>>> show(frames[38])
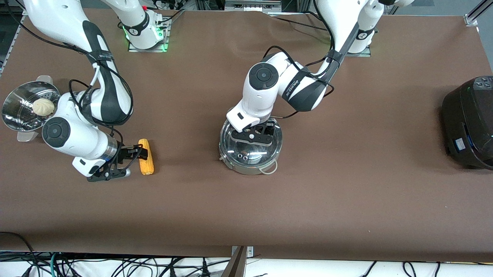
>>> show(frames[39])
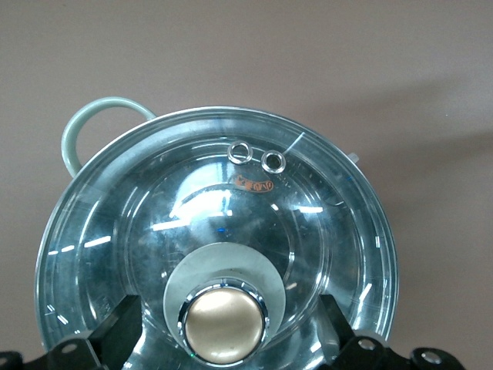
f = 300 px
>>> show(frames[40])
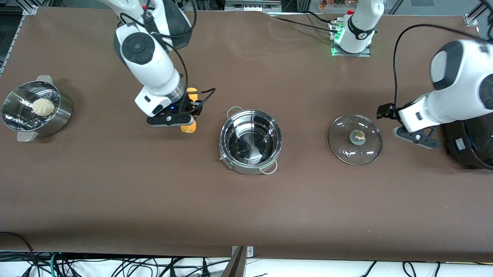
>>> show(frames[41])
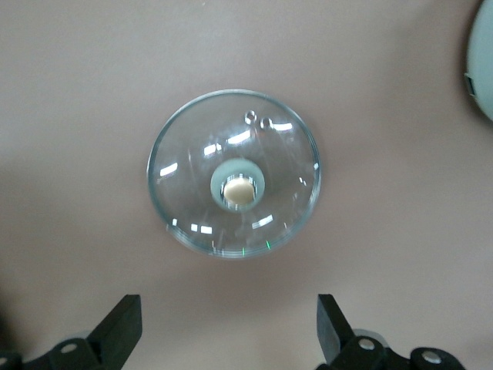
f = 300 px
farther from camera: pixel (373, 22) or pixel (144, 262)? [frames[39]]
pixel (373, 22)
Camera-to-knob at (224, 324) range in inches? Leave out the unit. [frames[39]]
5.4
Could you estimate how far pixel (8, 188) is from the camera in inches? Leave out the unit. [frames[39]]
12.5
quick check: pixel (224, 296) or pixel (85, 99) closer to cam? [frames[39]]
pixel (224, 296)
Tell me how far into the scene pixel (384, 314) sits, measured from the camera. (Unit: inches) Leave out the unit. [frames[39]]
7.5
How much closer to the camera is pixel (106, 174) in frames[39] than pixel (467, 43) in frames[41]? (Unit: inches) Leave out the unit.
8.6
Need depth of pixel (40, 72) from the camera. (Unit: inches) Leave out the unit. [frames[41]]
13.9
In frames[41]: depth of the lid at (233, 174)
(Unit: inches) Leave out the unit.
14.8
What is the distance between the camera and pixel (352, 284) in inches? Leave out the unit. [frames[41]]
19.5
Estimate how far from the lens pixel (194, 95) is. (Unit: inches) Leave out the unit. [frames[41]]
15.0
